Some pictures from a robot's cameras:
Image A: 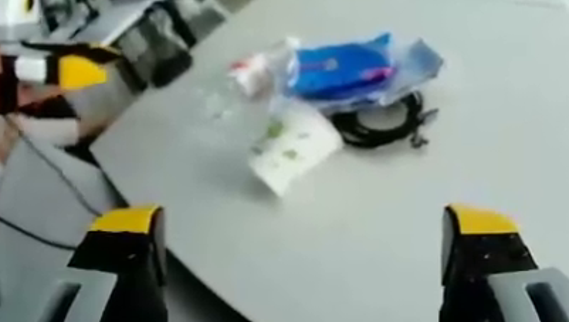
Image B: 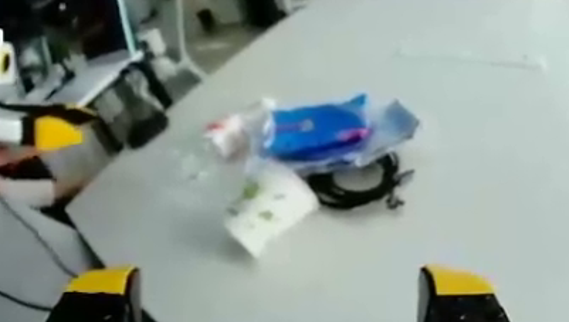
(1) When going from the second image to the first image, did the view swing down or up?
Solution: down
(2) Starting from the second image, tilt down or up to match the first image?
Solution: down
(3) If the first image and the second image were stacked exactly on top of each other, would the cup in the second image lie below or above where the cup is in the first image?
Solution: below
